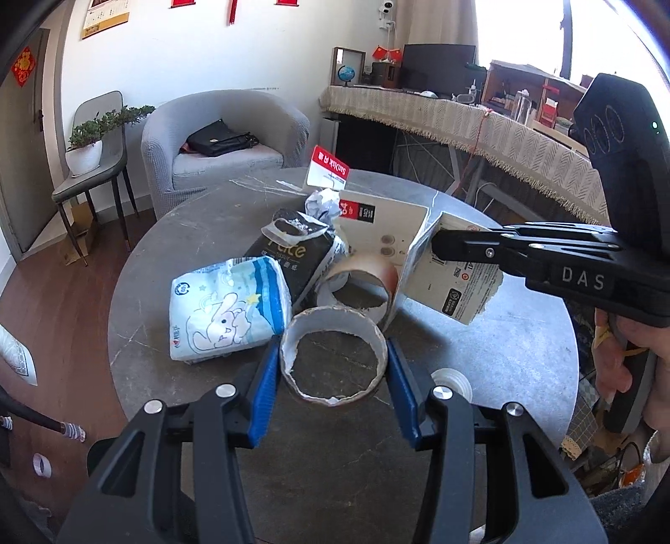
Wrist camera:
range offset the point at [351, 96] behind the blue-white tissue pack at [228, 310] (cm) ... 107.2
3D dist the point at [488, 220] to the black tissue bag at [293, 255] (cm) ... 33.0
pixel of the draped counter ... [482, 134]
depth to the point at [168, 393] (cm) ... 11.5
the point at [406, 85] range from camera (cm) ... 130.9
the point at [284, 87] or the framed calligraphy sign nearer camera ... no framed calligraphy sign in this image
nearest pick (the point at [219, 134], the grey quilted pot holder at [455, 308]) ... no grey quilted pot holder in view
